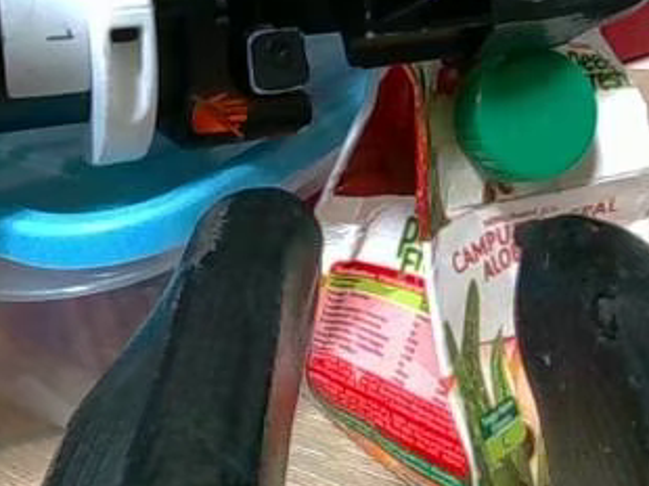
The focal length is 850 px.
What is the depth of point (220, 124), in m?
0.162
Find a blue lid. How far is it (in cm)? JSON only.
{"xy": [19, 195], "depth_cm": 17.6}
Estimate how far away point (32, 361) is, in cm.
21.2
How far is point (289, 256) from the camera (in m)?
0.088
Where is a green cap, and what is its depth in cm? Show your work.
Position in the image: (526, 112)
Endpoints: (525, 51), (525, 181)
Size in pixels = 181 − 51 = 130 px
True size ≈ 2.7 cm
Distance from the camera = focal length × true size ÷ size in pixels = 850 × 2.7 ÷ 130 = 17.7 cm
